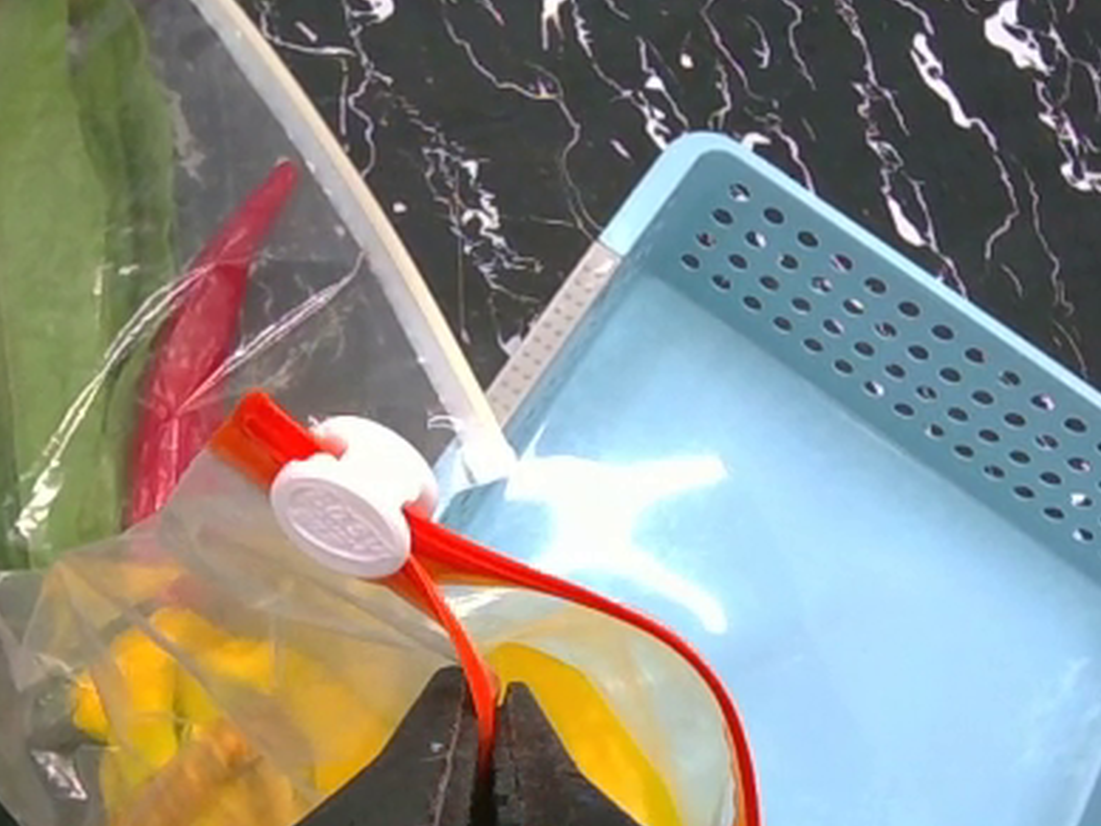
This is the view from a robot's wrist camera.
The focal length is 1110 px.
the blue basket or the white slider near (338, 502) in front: the white slider
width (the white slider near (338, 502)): 1.4 centimetres
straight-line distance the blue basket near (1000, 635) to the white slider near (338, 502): 39.9 centimetres
